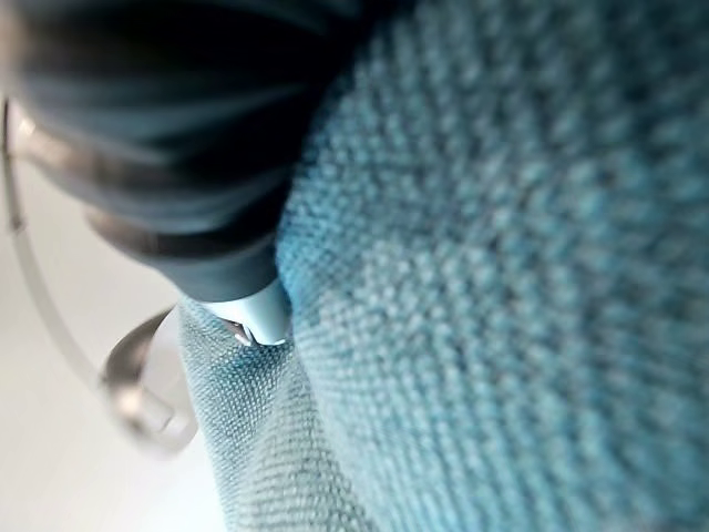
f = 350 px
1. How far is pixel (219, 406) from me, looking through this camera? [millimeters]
118mm from the camera.
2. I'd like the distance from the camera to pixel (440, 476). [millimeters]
Roughly 62mm.
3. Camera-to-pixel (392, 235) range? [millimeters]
Maybe 63mm.
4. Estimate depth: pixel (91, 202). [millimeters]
About 76mm from the camera.
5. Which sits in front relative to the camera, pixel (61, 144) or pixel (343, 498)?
Pixel (61, 144) is the nearer one.
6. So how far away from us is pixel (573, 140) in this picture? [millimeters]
That's 43mm.
